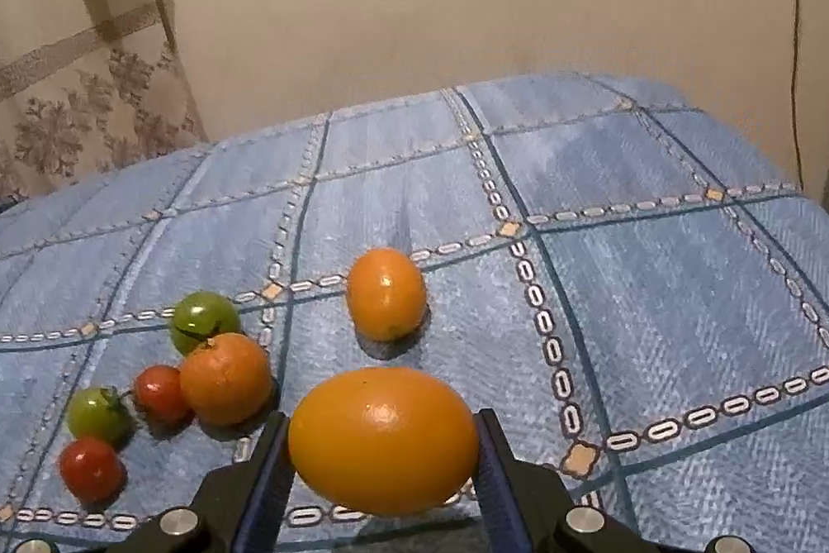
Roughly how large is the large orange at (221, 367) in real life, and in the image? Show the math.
Real size: about 3.5 cm
Endpoints: (207, 339), (247, 419)
Size in pixels = sqrt((247 - 207)^2 + (419 - 339)^2) = 89 px
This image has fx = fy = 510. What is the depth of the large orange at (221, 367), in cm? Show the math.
Depth = focal length * real size / size in pixels = 510 * 3.5 / 89 = 20.1 cm
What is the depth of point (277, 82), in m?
1.039
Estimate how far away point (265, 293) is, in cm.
26.2
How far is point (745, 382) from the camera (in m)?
0.150
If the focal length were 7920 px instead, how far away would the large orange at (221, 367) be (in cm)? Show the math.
Depth = focal length * real size / size in pixels = 7920 * 3.5 / 89 = 311.5 cm
